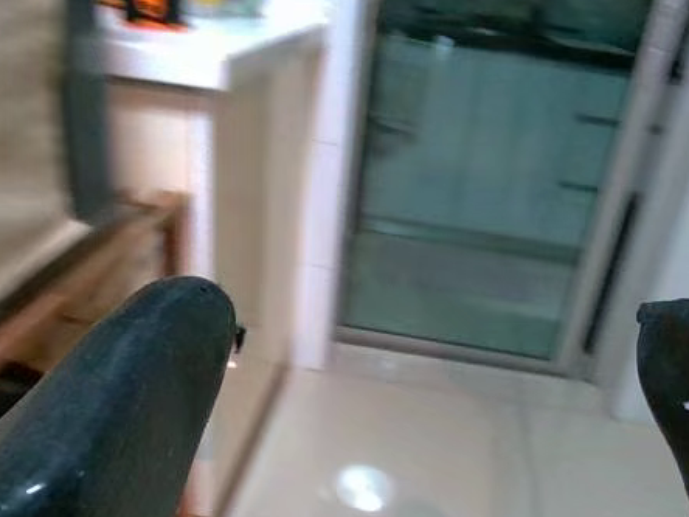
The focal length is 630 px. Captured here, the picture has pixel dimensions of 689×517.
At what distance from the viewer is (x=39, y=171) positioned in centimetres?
47.7

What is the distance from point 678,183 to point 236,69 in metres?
0.829

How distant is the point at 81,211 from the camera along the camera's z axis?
0.537 metres

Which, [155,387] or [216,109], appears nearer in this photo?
[155,387]

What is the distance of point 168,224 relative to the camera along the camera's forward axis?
0.699 metres

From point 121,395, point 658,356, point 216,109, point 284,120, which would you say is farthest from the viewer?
point 284,120

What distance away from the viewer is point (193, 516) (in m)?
0.925

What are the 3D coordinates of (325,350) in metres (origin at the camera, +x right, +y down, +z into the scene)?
(-0.039, 0.193, 1.326)

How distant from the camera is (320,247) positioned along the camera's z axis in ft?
4.047

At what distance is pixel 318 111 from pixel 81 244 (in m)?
0.653

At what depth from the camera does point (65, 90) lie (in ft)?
1.614

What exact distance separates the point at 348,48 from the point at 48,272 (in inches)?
28.76

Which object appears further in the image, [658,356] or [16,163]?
[16,163]

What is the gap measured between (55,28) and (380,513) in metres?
0.862

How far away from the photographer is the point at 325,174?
3.857 ft

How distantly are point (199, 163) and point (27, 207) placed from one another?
0.266 meters

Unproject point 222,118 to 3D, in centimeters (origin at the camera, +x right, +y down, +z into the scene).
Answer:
(-13.8, -15.9, 72.3)

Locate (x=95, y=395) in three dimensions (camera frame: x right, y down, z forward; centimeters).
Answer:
(-2.6, 1.4, 6.6)

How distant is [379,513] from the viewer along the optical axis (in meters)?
1.036

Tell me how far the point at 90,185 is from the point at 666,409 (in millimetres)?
539

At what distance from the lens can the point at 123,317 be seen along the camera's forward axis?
0.080 m

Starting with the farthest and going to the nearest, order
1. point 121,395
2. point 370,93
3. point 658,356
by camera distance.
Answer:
1. point 370,93
2. point 658,356
3. point 121,395

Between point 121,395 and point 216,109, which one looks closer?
point 121,395
